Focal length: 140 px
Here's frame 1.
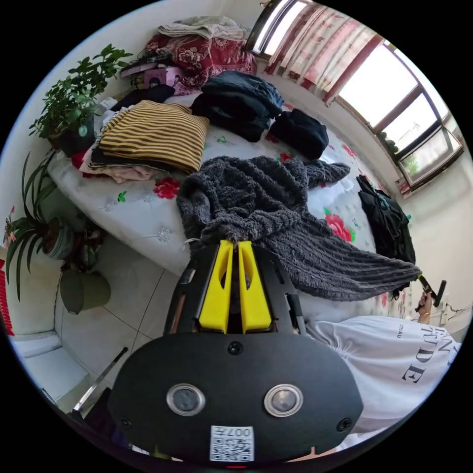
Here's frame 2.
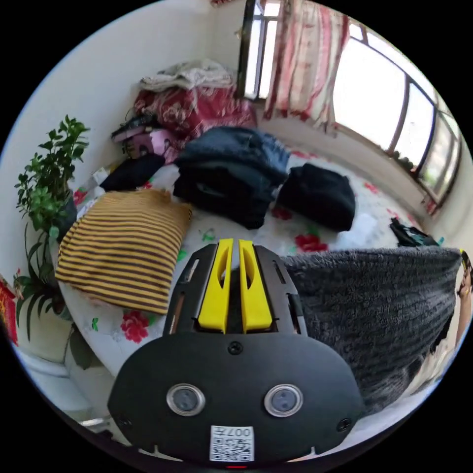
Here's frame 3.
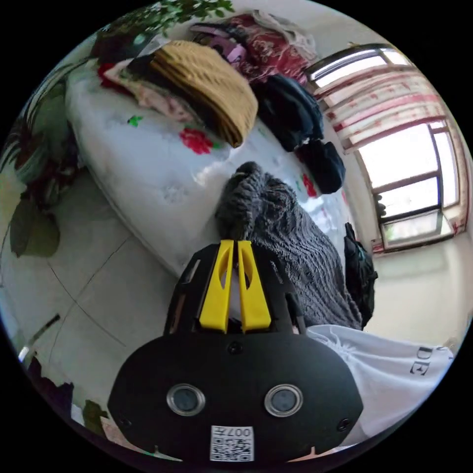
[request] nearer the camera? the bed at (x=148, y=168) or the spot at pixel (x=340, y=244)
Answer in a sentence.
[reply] Comparing how far the bed at (x=148, y=168) and the spot at pixel (x=340, y=244) are from the camera, the nearer is the bed at (x=148, y=168).
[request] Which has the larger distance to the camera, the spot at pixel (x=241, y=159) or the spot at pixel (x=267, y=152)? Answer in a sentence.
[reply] Of the spot at pixel (x=241, y=159) and the spot at pixel (x=267, y=152), the one farther from the camera is the spot at pixel (x=267, y=152).
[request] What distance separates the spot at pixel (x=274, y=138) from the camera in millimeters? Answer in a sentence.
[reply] The picture puts the spot at pixel (x=274, y=138) at a depth of 561 mm.
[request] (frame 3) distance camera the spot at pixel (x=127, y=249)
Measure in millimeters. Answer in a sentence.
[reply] By my estimate, the spot at pixel (x=127, y=249) is 877 mm from the camera.
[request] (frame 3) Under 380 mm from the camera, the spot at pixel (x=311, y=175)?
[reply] no
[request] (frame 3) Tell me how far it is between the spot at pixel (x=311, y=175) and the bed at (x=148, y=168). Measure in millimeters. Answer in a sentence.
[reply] The distance separating the spot at pixel (x=311, y=175) and the bed at (x=148, y=168) is roughly 894 mm.
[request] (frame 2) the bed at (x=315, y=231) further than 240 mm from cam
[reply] yes
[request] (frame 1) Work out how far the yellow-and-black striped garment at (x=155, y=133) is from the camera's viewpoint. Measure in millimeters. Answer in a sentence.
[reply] Seen from the camera, the yellow-and-black striped garment at (x=155, y=133) lies at a depth of 324 mm.
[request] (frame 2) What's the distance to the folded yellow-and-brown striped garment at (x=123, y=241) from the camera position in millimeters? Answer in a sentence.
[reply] Seen from the camera, the folded yellow-and-brown striped garment at (x=123, y=241) lies at a depth of 282 mm.
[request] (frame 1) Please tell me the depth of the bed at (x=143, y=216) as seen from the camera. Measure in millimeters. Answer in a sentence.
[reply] From where the picture was taken, the bed at (x=143, y=216) is about 361 mm away.
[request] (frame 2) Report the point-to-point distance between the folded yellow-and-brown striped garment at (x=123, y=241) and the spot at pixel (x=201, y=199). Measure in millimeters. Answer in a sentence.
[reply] The actual distance between the folded yellow-and-brown striped garment at (x=123, y=241) and the spot at pixel (x=201, y=199) is close to 338 mm.
